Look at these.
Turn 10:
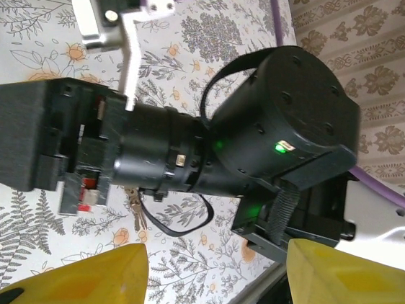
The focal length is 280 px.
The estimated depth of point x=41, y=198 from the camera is 25.5 cm.
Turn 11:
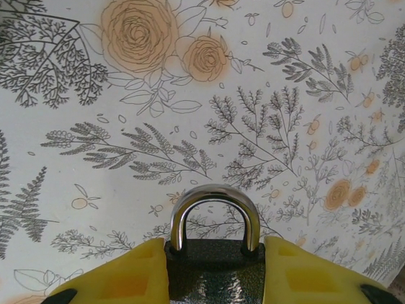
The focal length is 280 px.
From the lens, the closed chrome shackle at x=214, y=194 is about 8.2 cm away.
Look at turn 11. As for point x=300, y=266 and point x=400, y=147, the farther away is point x=400, y=147.
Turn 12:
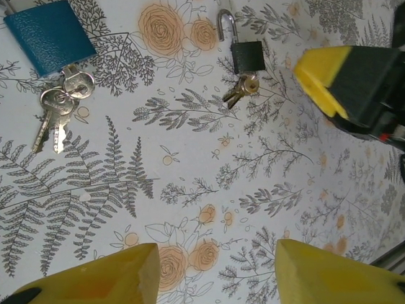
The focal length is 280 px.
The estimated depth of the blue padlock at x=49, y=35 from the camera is 16.6 cm.
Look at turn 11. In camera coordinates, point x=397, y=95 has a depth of 27.6 cm.
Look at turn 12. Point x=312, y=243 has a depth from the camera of 36.4 cm.
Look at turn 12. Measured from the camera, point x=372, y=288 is 6.1 cm away.
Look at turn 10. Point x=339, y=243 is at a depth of 18.8 cm.
